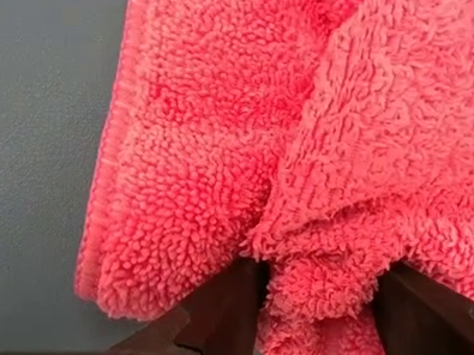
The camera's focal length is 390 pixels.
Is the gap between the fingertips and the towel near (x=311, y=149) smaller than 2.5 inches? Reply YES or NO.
YES
